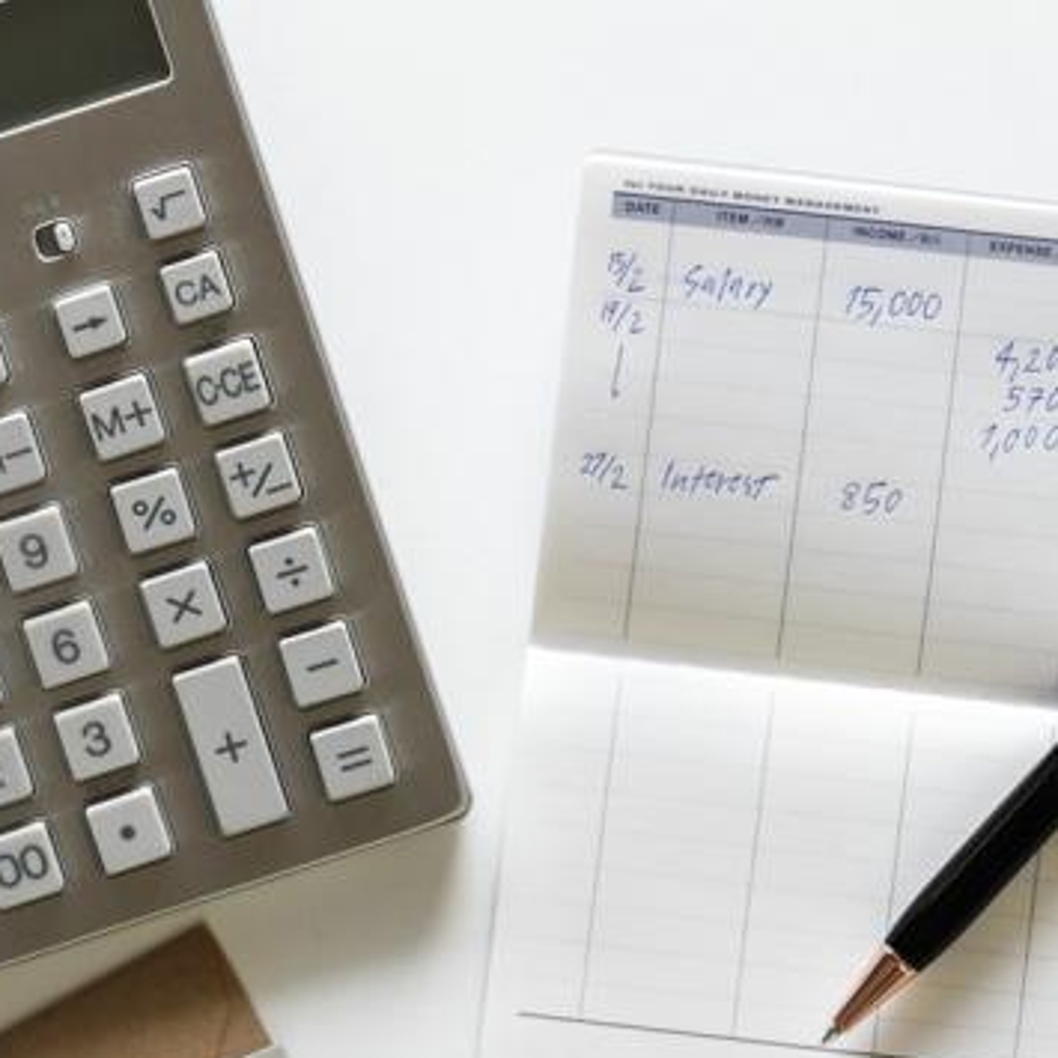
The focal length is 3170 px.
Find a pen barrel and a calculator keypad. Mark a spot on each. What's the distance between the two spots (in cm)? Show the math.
Pen barrel: at (1026, 818), depth ≈ 51.6 cm
Calculator keypad: at (55, 609), depth ≈ 50.4 cm
Gap in the image plane ≈ 16.0 cm
Depth gap = 51.6 − 50.4 = 1.2 cm
Total distance = √(gap in the image plane² + depth gap²) = √(16.0² + 1.2²) = 16.0 cm
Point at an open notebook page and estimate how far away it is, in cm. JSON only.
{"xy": [955, 433], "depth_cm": 52.6}
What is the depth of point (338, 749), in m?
0.505
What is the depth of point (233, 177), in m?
0.501
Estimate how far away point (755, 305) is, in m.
0.525
